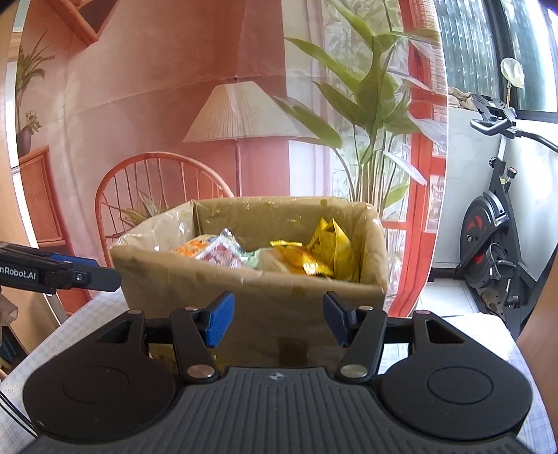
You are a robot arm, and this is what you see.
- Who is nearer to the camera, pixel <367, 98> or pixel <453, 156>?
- pixel <367, 98>
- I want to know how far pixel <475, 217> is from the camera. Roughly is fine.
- 108 centimetres
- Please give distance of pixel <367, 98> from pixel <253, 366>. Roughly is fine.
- 52 centimetres
